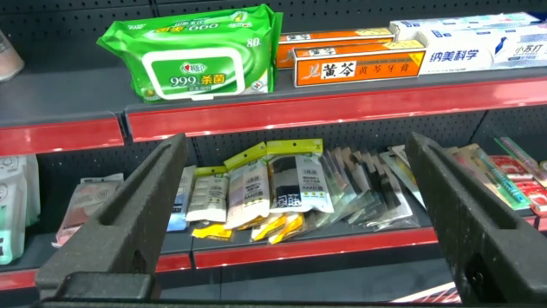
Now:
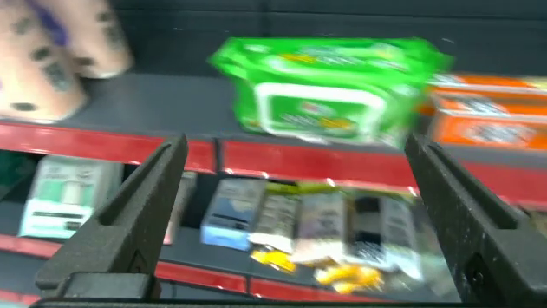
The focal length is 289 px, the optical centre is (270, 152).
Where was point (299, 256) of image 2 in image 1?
[233, 222]
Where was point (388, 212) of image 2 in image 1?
[301, 166]
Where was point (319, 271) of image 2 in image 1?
[253, 231]
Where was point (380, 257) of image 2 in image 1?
[299, 202]
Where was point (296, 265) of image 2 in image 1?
[231, 231]
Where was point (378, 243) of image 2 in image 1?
[297, 193]
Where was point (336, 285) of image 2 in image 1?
[269, 238]
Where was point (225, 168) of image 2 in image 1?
[133, 138]
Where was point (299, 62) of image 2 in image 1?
[171, 32]
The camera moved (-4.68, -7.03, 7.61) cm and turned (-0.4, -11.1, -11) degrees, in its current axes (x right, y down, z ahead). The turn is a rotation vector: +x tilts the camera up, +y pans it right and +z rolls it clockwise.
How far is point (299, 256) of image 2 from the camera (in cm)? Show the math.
Same point in image 1: (233, 222)
Lens distortion: small
Without the rotation = (233, 222) rotated by (0.4, 11.1, 11) degrees = (277, 216)
Shift in y = 216 - 256 = -40 px
Pixels from centre = 216 - 152 = 64 px
Depth = (focal length * move down - pixels from centre * move ahead) / shift = (289 * (-7.03) - 64 * 7.61) / (-40) = (-2031.67 - 487.04) / (-40) = -2518.71 / (-40) = 63.0 cm
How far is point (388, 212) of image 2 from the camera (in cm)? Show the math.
Same point in image 1: (301, 166)
Lens distortion: small
Without the rotation = (301, 166) rotated by (0.4, 11.1, 11) degrees = (356, 176)
Shift in y = 176 - 212 = -36 px
Pixels from centre = 176 - 152 = 24 px
Depth = (focal length * move down - pixels from centre * move ahead) / shift = (289 * (-7.03) - 24 * 7.61) / (-36) = (-2031.67 - 182.64) / (-36) = -2214.31 / (-36) = 61.5 cm
